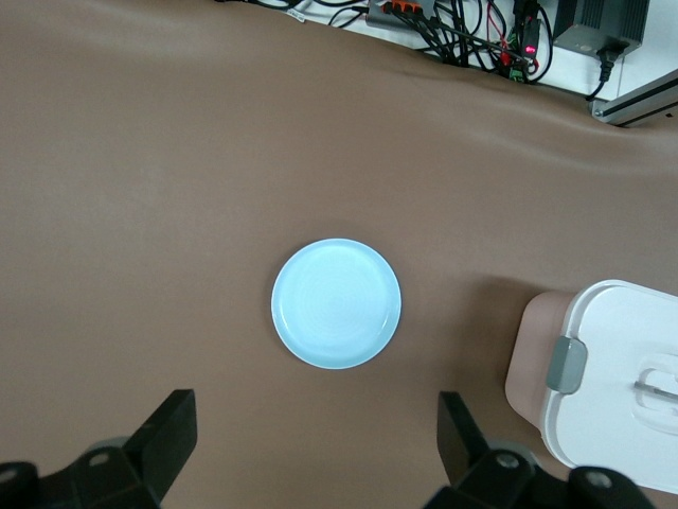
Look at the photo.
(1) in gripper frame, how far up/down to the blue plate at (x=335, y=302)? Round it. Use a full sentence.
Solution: The gripper's vertical error to the blue plate at (x=335, y=302), expressed in its own frame, is 0.04m down.
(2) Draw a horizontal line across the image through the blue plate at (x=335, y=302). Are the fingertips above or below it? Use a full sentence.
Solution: The fingertips appear below the blue plate at (x=335, y=302) in the image.
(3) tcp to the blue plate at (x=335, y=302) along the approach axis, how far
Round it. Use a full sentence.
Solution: To be level with the blue plate at (x=335, y=302), the gripper must still advance 0.43m.
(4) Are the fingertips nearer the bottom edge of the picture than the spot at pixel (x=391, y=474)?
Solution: No.
